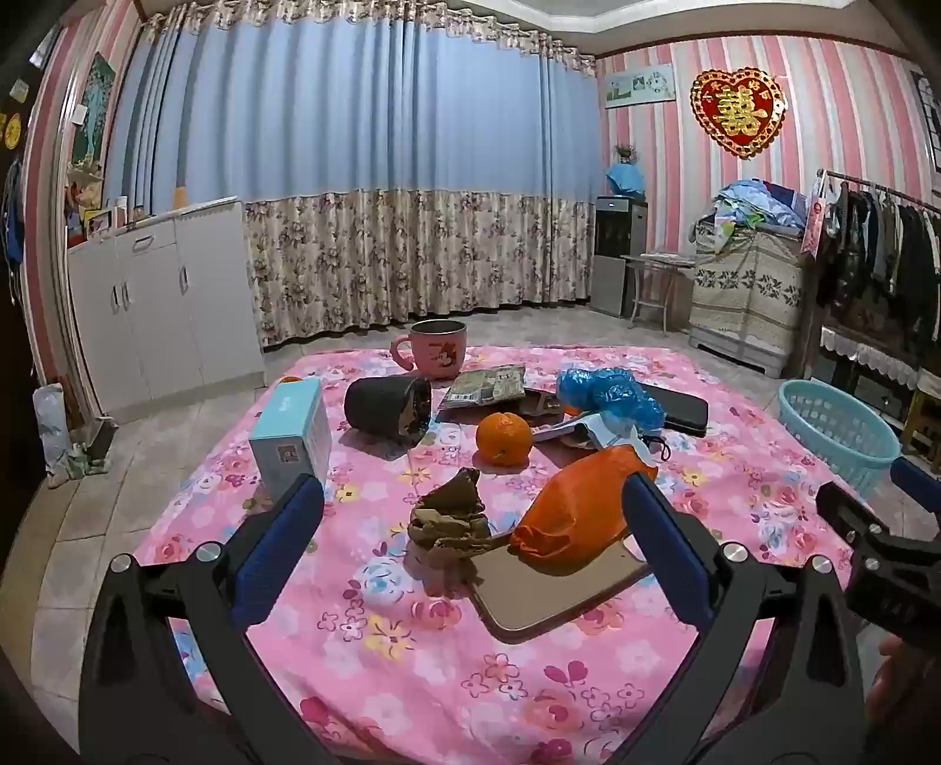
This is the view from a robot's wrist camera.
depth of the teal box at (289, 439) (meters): 0.24
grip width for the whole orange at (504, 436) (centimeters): 5
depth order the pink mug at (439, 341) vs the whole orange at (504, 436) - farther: pink mug
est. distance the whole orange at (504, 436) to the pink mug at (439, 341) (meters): 0.20
